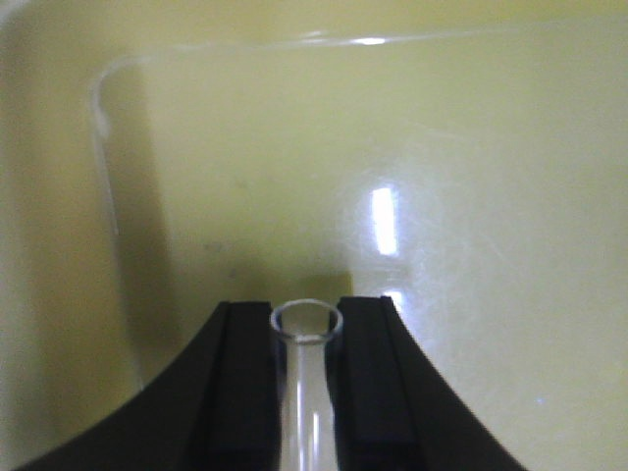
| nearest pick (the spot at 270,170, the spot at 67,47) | the spot at 67,47 |
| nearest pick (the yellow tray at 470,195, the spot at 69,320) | the spot at 69,320 |
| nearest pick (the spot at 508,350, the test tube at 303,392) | the test tube at 303,392 |
